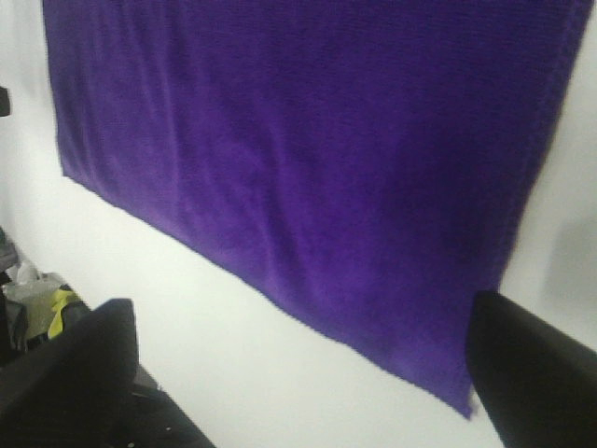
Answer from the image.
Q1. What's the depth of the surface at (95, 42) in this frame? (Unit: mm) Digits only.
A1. 266

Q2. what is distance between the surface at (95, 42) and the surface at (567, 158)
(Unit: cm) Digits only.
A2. 25

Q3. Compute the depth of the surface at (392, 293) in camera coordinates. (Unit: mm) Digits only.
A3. 168

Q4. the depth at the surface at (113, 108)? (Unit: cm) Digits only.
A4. 27

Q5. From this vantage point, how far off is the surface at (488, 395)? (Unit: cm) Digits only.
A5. 11

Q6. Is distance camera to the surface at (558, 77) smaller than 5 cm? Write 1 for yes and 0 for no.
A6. 0

